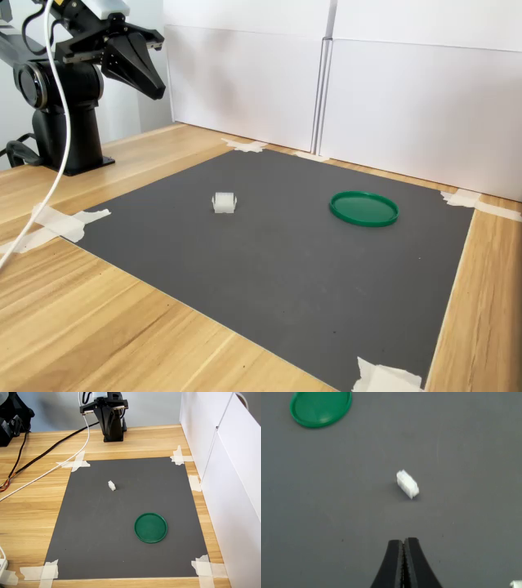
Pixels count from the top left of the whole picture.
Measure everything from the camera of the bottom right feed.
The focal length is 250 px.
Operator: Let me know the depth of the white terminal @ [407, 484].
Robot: roughly 26 cm
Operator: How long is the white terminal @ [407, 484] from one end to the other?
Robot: roughly 3 cm
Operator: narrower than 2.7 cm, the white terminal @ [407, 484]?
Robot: yes
